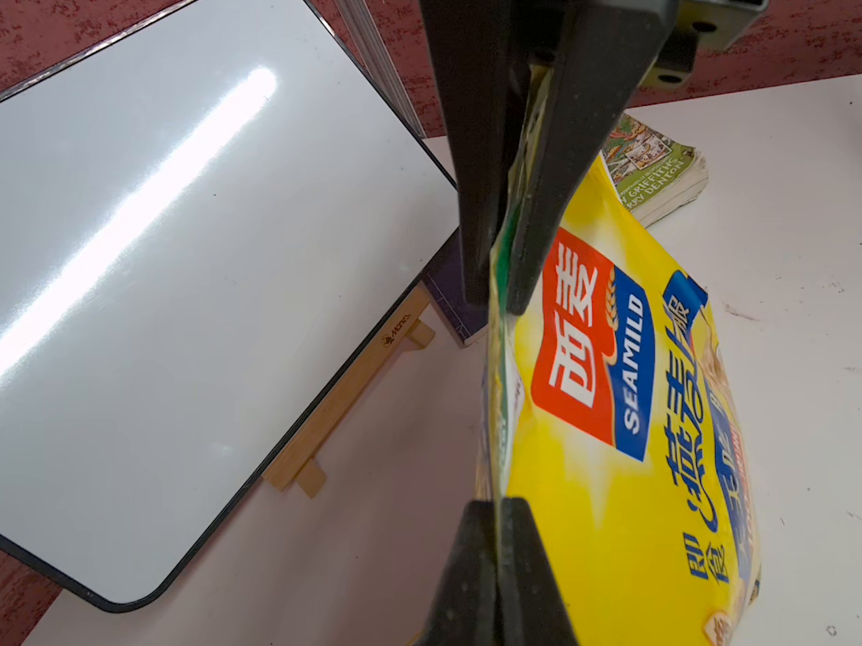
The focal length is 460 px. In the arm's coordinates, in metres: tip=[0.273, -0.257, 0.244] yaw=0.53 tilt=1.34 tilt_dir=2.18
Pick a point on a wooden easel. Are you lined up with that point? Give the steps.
Wooden easel: at (295, 466)
Where the gripper would land if lowered straight down: below the picture
Gap right in the picture ~ -0.232 m
Gap up in the picture ~ 0.137 m
Picture right, in the arm's axes = (cos(yaw), sin(yaw)) = (cos(0.53), sin(0.53)) = (0.863, 0.506)
Picture up, in the arm's axes = (-sin(yaw), cos(yaw)) = (-0.506, 0.863)
Move = gap right * picture right + gap up * picture up = -0.232 * (0.863, 0.506) + 0.137 * (-0.506, 0.863) = (-0.270, 0.001) m
Target = tip + move = (0.273, -0.257) + (-0.270, 0.001) = (0.003, -0.256) m
Length of the move = sqrt((-0.270)**2 + 0.001**2) = 0.270 m
Lined up (within 0.02 m)? 0.270 >= 0.02, so no
